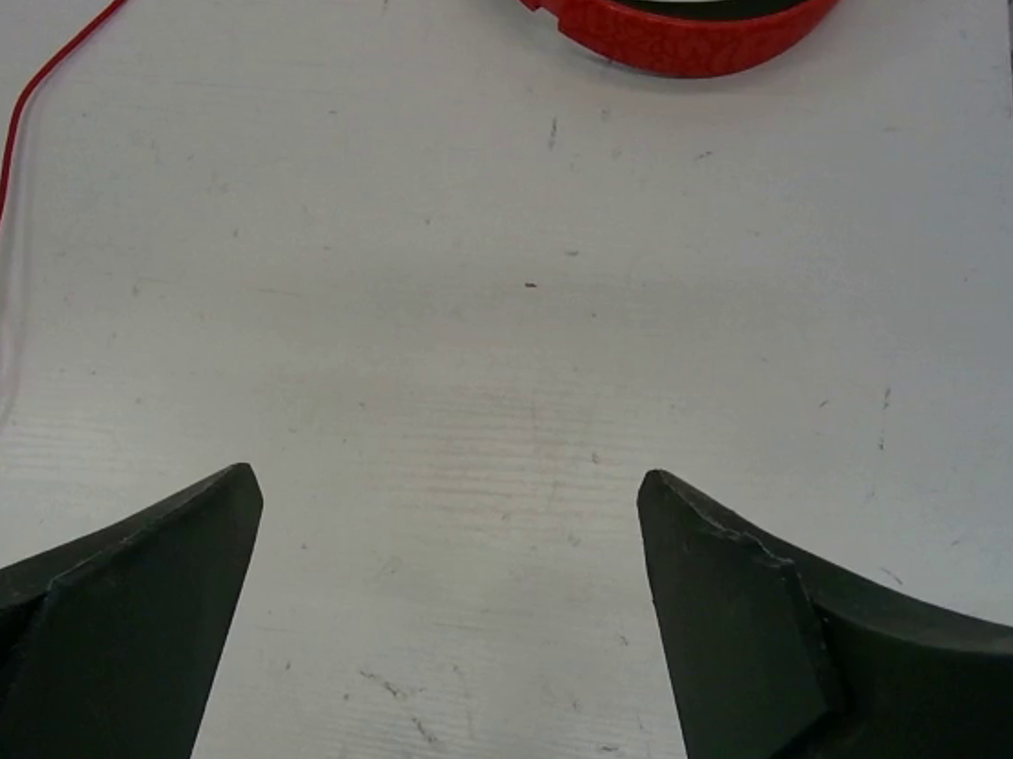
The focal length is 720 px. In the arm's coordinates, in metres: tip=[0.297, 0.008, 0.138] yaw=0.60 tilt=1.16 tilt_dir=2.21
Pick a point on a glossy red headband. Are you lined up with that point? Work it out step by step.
Glossy red headband: pixel (679, 39)
Going straight down, the gripper lands at: (486, 539)
Gap right in the image ≈ 0.075 m
Gap up in the image ≈ 0.188 m
Image right, in the arm's axes = (cos(yaw), sin(yaw)) = (cos(0.60), sin(0.60)) = (0.825, 0.565)
Image up, in the arm's axes = (-sin(yaw), cos(yaw)) = (-0.565, 0.825)
Move = gap right * image right + gap up * image up = 0.075 * (0.825, 0.565) + 0.188 * (-0.565, 0.825) = (-0.044, 0.197) m
Goal = tip + move = (0.297, 0.008) + (-0.044, 0.197) = (0.253, 0.205) m
Distance to move = sqrt((-0.044)^2 + 0.197^2) = 0.202 m
Lined up (within 0.02 m)? 0.202 >= 0.02, so no
